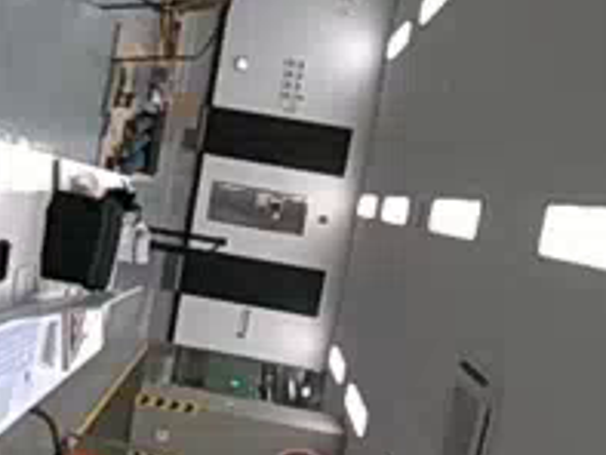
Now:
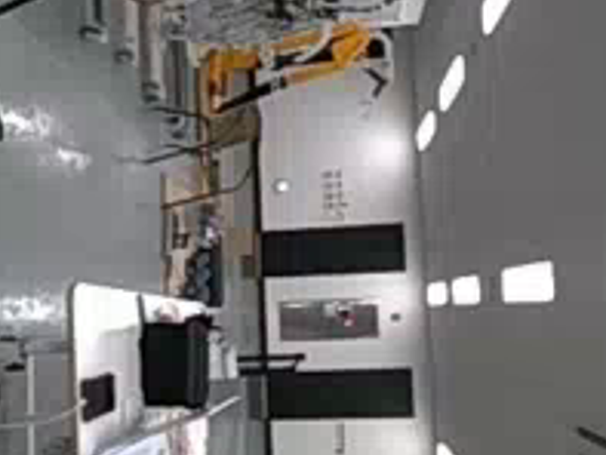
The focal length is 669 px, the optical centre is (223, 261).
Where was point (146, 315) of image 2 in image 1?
[60, 182]
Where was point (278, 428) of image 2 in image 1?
[186, 303]
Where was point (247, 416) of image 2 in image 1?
[159, 286]
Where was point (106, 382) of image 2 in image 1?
[0, 249]
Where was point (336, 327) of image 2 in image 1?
[264, 217]
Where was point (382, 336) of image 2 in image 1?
[306, 235]
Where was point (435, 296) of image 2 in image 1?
[365, 208]
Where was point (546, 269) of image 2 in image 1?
[474, 208]
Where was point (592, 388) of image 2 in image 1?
[484, 330]
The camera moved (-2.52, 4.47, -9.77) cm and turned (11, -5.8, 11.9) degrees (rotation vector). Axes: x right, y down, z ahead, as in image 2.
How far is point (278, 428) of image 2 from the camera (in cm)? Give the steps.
Same point in image 1: (186, 303)
Lens distortion: small
Corrected for the turn = (186, 303) rotated by (-11, 5.8, -11.9) degrees = (277, 434)
Shift in y = 434 - 428 = 6 px, too small to triangulate
Estimated depth ≈ 834.0 cm
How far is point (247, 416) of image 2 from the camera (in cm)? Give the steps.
Same point in image 1: (159, 286)
Lens distortion: small
Corrected for the turn = (159, 286) rotated by (-11, 5.8, -11.9) degrees = (246, 422)
Shift in y = 422 - 416 = 6 px, too small to triangulate
Estimated depth ≈ 838.6 cm
